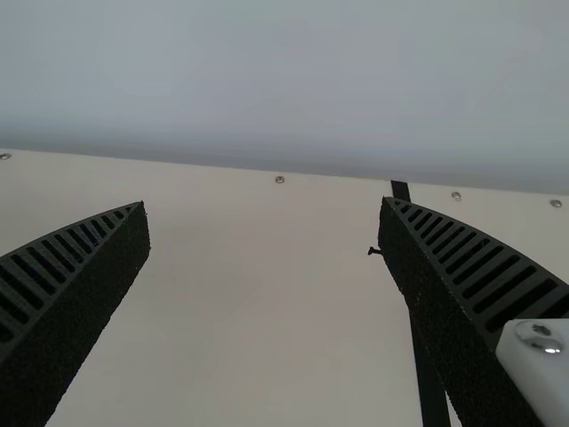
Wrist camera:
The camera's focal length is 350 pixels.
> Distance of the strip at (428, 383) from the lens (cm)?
~32.7 centimetres
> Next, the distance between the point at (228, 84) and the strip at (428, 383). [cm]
~43.7 centimetres
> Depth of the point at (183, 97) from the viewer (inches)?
~20.1 inches
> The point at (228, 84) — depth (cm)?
~49.1 centimetres
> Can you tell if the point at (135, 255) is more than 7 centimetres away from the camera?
yes
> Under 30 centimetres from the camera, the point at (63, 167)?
no
